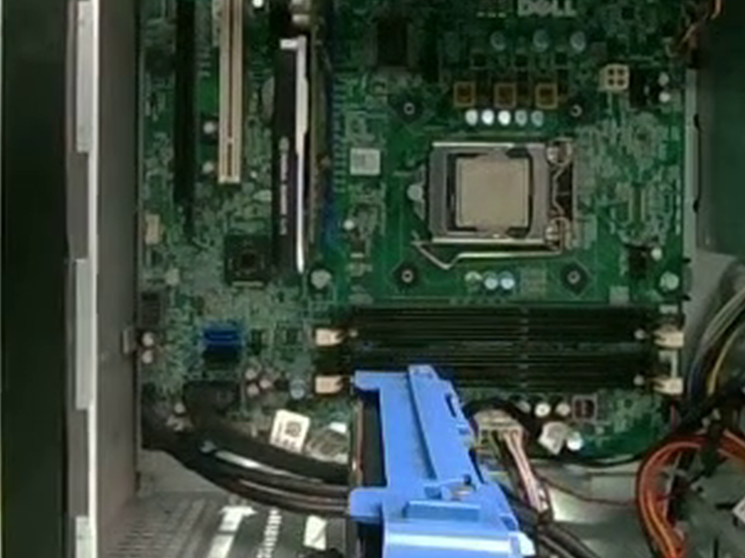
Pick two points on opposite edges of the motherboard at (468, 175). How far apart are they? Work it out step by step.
True span ≈ 24.1 cm
Endpoints: (141, 175), (682, 175)
Span in pixels = 682 - 141 = 541 px
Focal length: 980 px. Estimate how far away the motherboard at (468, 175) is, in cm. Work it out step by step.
Distance = focal length · true span / span in pixels = 980 · 24.1 / 541 = 43.7 cm
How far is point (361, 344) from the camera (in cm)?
43.0
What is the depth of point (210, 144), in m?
0.432
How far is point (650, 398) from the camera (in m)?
0.437
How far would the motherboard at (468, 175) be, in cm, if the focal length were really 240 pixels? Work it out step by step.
Distance = focal length · true span / span in pixels = 240 · 24.1 / 541 = 10.7 cm
